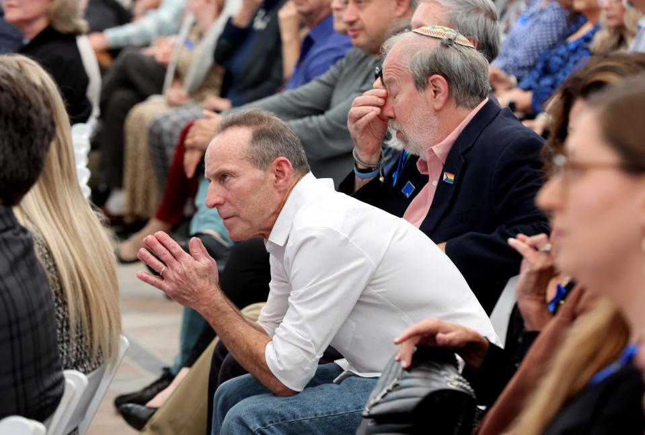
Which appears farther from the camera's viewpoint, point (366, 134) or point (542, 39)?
point (542, 39)

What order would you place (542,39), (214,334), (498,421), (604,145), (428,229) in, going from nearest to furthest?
(604,145), (498,421), (428,229), (214,334), (542,39)

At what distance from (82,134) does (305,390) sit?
4.61 metres

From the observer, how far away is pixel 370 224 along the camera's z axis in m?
4.66

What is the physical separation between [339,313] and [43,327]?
992mm

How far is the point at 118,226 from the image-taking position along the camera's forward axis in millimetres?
13906

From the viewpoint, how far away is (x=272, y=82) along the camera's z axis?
11.4 m

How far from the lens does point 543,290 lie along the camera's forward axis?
3965mm

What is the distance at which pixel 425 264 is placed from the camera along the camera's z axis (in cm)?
470

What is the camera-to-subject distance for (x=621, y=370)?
9.48 ft

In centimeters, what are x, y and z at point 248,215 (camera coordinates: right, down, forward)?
(-20, -1, 507)

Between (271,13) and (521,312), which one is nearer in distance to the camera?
(521,312)

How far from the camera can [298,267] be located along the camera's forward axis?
15.1ft

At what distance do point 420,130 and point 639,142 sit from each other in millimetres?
3011

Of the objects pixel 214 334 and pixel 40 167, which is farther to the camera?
pixel 214 334

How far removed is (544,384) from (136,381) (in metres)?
5.38

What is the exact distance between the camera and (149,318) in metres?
10.2

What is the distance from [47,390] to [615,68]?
4.72 feet

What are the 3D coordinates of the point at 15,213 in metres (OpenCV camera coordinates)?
(-0.73, -0.01, 4.38)

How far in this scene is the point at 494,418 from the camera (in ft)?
11.9

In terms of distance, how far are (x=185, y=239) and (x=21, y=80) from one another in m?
6.84

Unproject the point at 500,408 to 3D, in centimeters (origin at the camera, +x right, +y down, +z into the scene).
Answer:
(35, 38, 363)

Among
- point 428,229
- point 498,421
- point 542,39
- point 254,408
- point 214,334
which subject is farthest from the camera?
point 542,39
